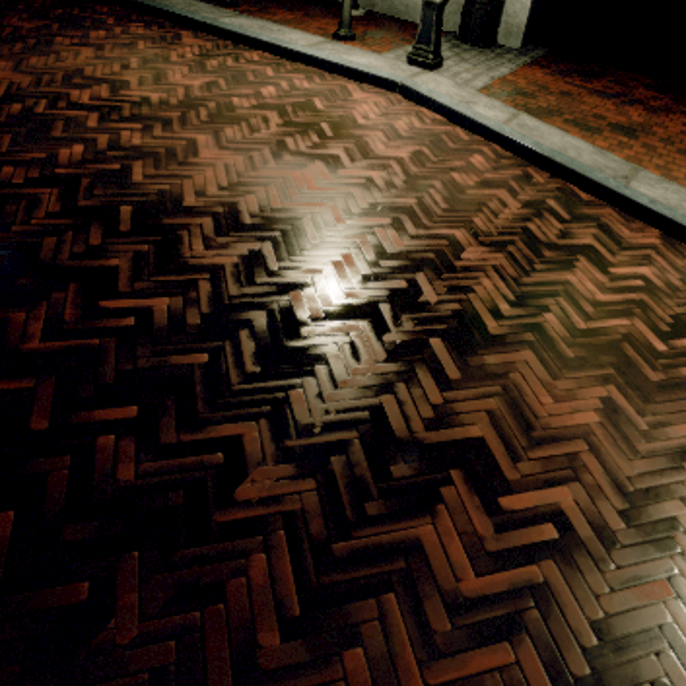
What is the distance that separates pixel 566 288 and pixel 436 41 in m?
4.82

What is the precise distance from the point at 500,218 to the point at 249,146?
2303 millimetres

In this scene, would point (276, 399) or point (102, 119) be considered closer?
point (276, 399)

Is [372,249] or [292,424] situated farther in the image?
[372,249]

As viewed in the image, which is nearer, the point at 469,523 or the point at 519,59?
the point at 469,523

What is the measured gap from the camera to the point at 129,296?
3.70 m

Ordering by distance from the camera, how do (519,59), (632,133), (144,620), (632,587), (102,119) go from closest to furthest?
1. (144,620)
2. (632,587)
3. (102,119)
4. (632,133)
5. (519,59)

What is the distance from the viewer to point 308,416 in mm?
3080

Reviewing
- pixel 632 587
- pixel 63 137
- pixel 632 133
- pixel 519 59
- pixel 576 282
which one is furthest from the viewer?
pixel 519 59

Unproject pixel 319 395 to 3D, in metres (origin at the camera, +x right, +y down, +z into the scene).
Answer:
(-0.10, 0.26, 3.20)

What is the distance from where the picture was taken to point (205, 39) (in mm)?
8044

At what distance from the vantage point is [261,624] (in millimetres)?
2300

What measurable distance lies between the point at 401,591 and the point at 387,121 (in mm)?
5210

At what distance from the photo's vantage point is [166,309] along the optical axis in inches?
143

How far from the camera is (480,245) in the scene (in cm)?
456

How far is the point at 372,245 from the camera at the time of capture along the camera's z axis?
173 inches

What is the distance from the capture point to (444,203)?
5.06 meters

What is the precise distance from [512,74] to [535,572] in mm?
7450

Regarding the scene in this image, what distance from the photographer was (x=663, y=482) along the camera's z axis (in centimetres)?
291

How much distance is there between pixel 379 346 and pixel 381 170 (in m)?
2.48

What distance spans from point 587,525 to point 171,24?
8394mm

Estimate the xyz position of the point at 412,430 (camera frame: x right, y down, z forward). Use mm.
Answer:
(353, 422, 3061)

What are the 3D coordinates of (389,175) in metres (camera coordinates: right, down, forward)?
(0.42, -1.48, 5.37)
